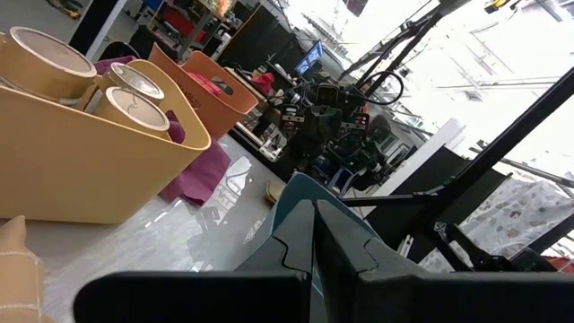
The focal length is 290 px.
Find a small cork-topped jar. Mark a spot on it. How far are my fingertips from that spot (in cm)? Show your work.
Where the fingertips would meet: at (315, 215), depth ~ 11.0 cm
Small cork-topped jar: at (124, 108), depth ~ 24.2 cm
Forward = object depth - fingertip depth = 24.2 - 11.0 = 13.2 cm
Right of the fingertips ~ -14.8 cm
Down from the fingertips ~ -6.6 cm
Straight-line distance = sqrt(forward**2 + right**2 + down**2) = sqrt(13.2**2 + (-14.8)**2 + (-6.6)**2) = 20.9 cm
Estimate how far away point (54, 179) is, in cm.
20.7
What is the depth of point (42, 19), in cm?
258.7
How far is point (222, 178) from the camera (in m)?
0.53
